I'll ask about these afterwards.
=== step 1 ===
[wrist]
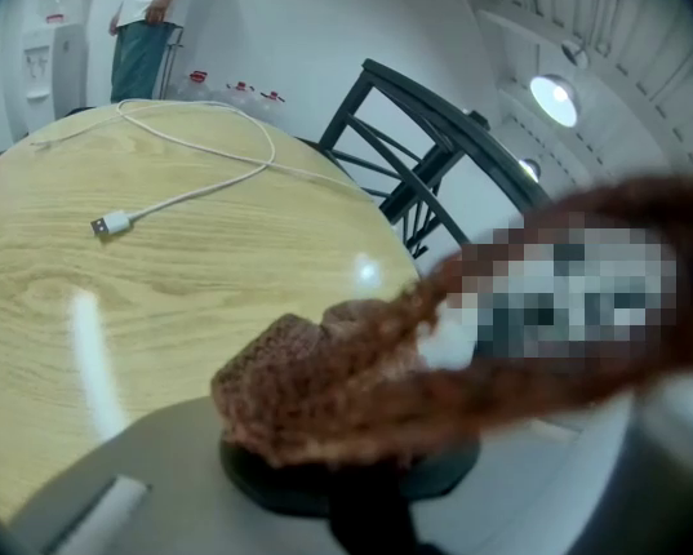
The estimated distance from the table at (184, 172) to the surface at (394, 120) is 234.1 cm.
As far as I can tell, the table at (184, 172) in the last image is 13.6 cm from the camera.
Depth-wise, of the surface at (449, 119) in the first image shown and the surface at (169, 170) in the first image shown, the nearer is the surface at (169, 170) in the first image shown.
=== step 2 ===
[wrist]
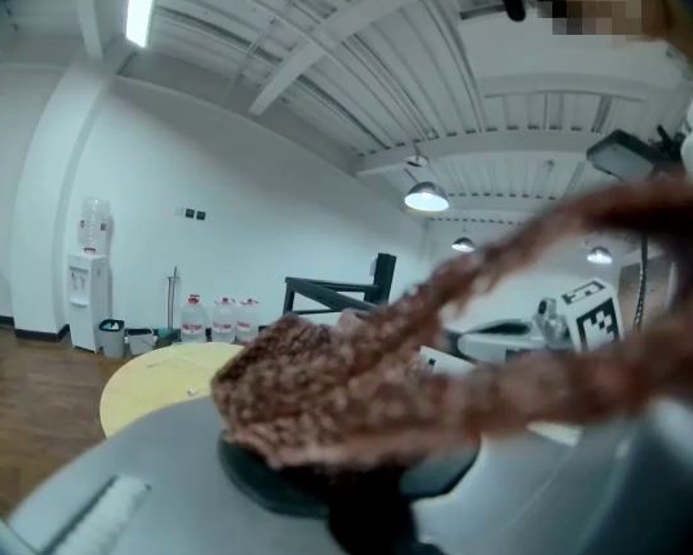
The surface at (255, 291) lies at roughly 194.2 cm from the camera.
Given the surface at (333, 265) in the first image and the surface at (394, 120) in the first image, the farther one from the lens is the surface at (394, 120) in the first image.
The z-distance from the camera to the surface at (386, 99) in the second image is 136.0 cm.
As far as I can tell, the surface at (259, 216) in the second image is 183.9 cm from the camera.
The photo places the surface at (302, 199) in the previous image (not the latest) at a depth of 21.4 cm.
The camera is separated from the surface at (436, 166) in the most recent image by 223.5 cm.
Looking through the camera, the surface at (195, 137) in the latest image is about 123.6 cm away.
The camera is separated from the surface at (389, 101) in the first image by 150.5 cm.
